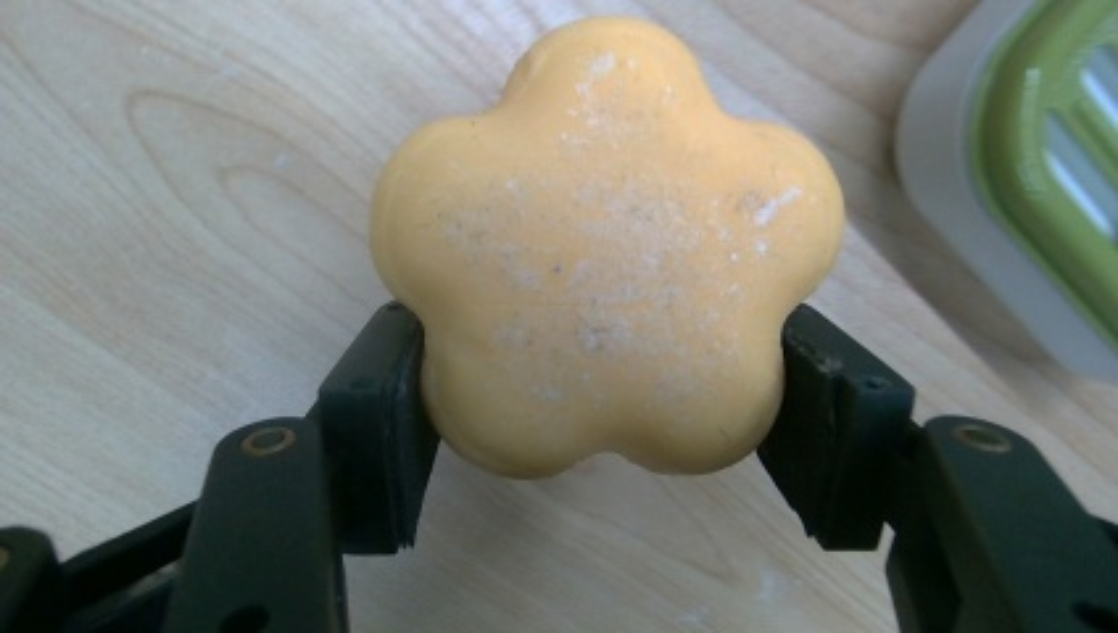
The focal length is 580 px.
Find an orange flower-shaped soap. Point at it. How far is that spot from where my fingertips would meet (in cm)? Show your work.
Where the fingertips would meet: pixel (603, 349), depth ≈ 11.2 cm
Orange flower-shaped soap: pixel (607, 251), depth ≈ 7.1 cm
Ahead = object depth − fingertip depth = 7.1 − 11.2 = -4.1 cm
Right of the fingertips ≈ -0.3 cm
Down from the fingertips ≈ -1.4 cm
Straight-line distance = √(ahead² + right² + down²) = √((-4.1)² + (-0.3)² + (-1.4)²) = 4.3 cm
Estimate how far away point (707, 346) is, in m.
0.074
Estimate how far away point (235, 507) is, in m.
0.058
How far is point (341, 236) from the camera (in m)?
0.123
